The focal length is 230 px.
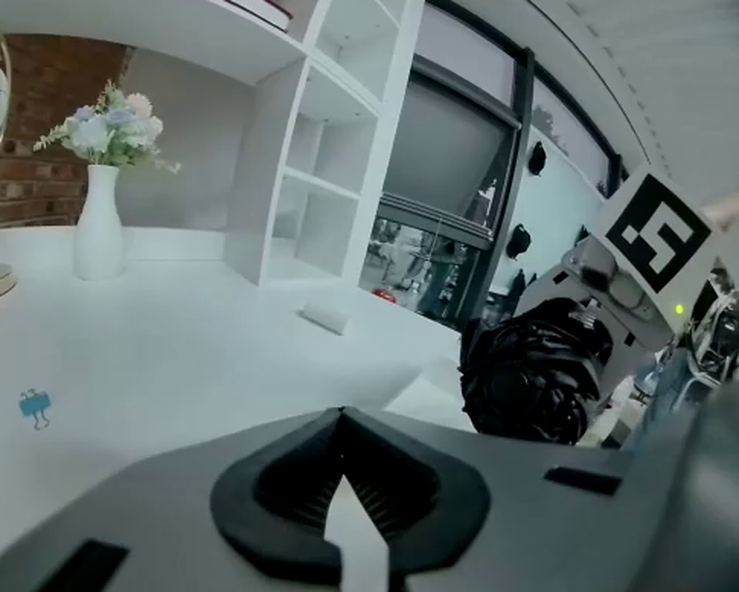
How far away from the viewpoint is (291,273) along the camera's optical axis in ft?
1.93

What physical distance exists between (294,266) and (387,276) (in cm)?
87.1

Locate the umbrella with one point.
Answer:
(538, 377)

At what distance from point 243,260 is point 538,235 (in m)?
2.00

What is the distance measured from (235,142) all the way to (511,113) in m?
1.60

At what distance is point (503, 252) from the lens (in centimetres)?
153.2

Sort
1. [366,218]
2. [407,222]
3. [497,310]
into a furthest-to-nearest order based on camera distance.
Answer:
[497,310]
[407,222]
[366,218]

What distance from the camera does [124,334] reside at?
17.3cm

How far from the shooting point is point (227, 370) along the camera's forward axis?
199mm

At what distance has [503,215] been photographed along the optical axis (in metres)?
1.34

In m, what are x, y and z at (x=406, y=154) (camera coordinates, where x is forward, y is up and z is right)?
(1.144, 0.767, 0.216)

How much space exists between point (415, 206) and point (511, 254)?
0.88m

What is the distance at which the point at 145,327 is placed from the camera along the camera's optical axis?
20.1 cm

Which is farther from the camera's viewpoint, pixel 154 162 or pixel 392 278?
pixel 392 278

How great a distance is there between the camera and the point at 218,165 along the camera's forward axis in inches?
25.31

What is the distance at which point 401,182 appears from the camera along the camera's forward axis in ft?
3.90

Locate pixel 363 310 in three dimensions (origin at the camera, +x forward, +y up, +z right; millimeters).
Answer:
(492, -31, -13)

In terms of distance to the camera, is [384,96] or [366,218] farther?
[366,218]
